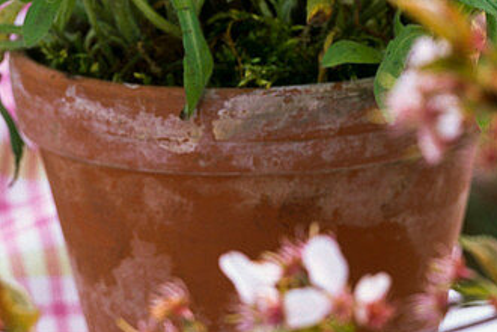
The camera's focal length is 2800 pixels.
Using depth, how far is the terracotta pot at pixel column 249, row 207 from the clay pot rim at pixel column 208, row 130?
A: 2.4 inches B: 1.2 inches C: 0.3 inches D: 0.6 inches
B: 1.2 inches
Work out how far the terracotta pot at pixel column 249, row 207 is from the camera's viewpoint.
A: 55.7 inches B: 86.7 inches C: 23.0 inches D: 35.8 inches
D: 35.8 inches
